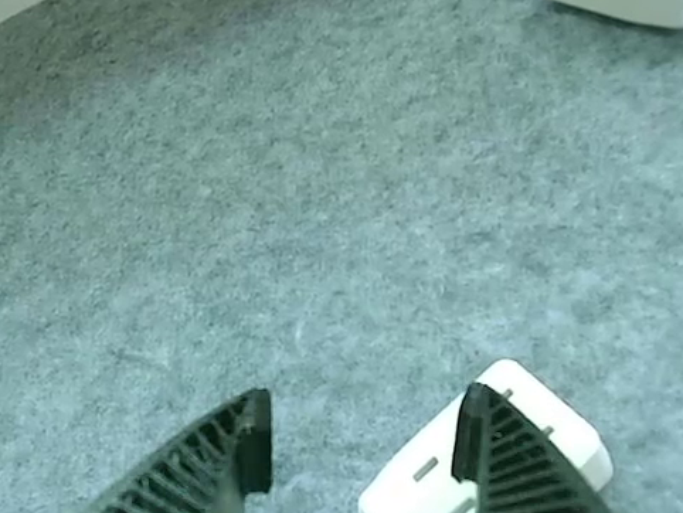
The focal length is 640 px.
Behind the surface at (133, 401), at a greater camera distance, sits the surface at (281, 31), by 6 centimetres.
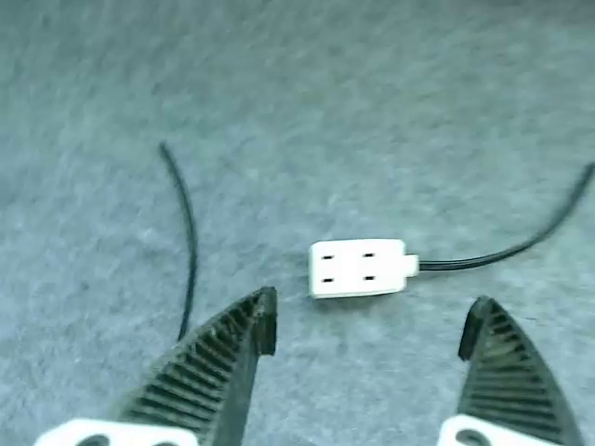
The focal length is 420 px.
Behind the surface at (546, 373), at a greater camera distance, sits the surface at (86, 331), by 16 centimetres.
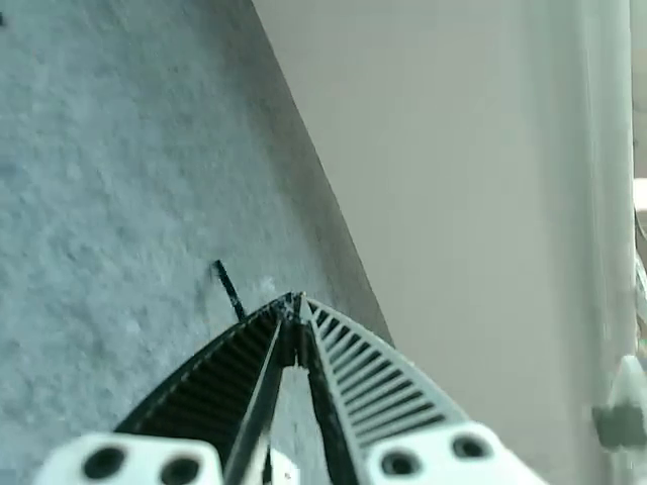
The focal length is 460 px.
Behind the surface at (4, 196), at a greater camera distance, sits the surface at (240, 257), by 13 centimetres.
